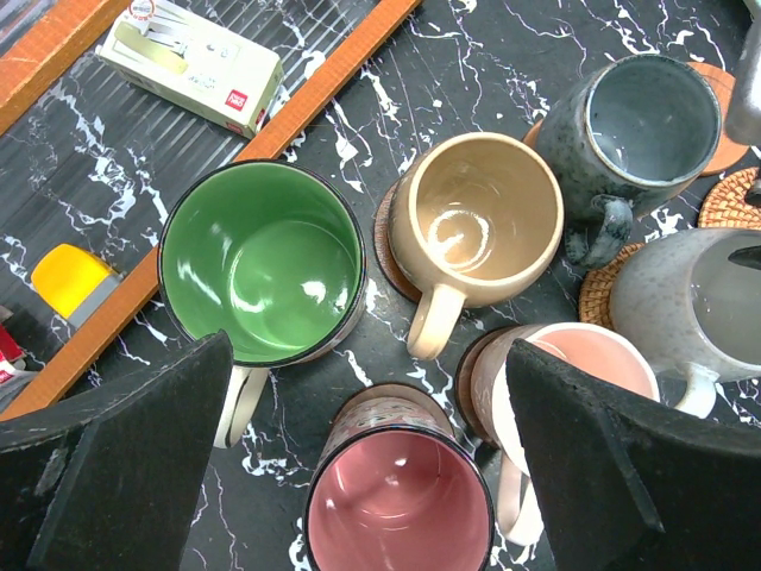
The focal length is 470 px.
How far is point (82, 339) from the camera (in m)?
0.315
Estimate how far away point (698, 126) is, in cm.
27.3
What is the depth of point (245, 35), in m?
0.363
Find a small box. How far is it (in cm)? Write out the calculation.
Location: (168, 50)
Edges: (171, 101), (210, 22)
Span in the image = sqrt((210 - 171)^2 + (101 - 22)^2) = 88 px
Actual span: about 6.1 cm
Distance = focal length * actual span / span in the image = 470 * 6.1 / 88 = 32.6 cm
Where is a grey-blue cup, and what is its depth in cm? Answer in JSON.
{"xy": [635, 131], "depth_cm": 32.5}
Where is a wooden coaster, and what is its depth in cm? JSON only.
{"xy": [598, 282], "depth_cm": 33.9}
